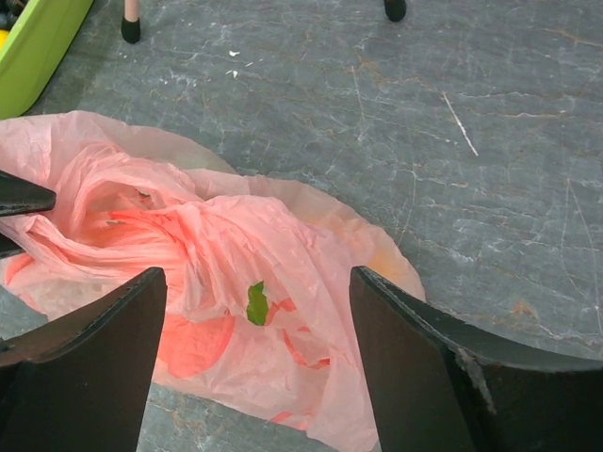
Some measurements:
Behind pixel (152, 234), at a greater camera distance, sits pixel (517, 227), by 15.7 centimetres.
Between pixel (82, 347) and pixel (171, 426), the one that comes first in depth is pixel (82, 347).
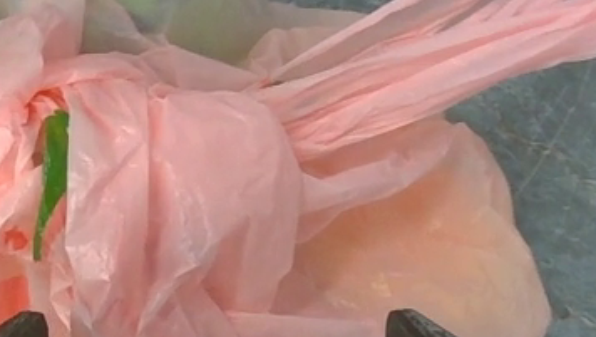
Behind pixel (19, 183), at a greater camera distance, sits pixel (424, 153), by 4.4 centimetres.
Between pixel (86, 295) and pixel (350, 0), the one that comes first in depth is pixel (86, 295).
